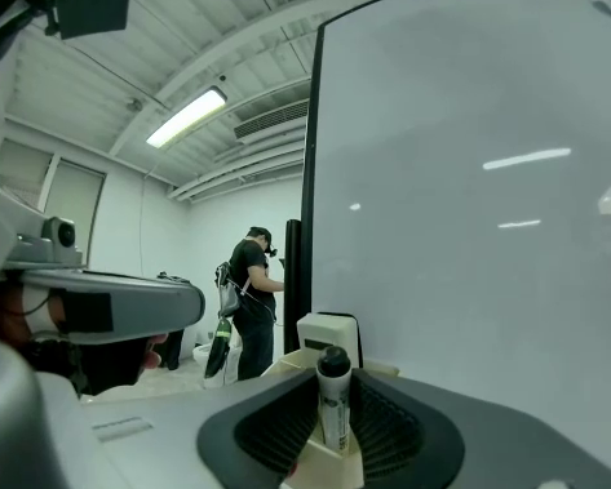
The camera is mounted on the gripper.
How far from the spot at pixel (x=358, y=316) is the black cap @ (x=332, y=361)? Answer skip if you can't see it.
12.9 cm
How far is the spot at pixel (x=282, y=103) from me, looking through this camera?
203.3 cm
